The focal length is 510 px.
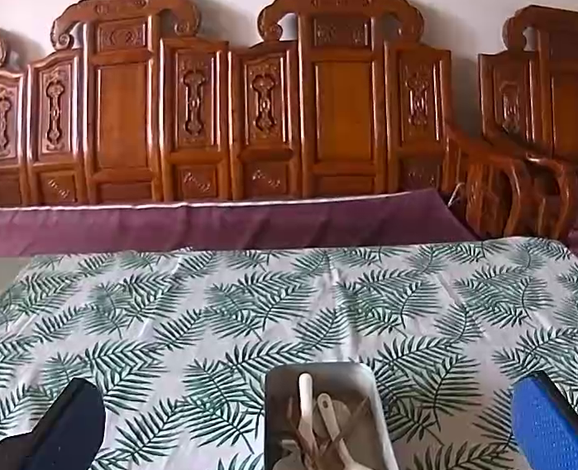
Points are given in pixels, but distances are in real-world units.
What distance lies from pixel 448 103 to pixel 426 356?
110.7 centimetres

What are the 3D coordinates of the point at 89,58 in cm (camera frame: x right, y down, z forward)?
(-66.4, -58.3, 152.7)

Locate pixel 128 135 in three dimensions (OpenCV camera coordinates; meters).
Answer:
(-0.522, -0.322, 1.575)

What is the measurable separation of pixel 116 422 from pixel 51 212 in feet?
3.799

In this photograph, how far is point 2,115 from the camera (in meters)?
1.564

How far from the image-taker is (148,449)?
0.515 metres

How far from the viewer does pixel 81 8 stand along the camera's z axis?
147.9cm

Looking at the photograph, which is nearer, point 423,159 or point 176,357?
point 176,357

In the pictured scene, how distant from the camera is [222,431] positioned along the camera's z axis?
544 millimetres

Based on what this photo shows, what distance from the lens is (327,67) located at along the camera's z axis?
1.534 meters

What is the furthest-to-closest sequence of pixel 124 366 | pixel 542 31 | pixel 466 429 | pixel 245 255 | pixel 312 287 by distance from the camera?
pixel 542 31 → pixel 245 255 → pixel 312 287 → pixel 124 366 → pixel 466 429

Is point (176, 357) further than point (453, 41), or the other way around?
point (453, 41)

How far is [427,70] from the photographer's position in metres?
1.531

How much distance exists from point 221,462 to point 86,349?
29.7 cm

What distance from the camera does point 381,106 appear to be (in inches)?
61.01

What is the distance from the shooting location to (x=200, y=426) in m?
0.551

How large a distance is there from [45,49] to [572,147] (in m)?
1.871
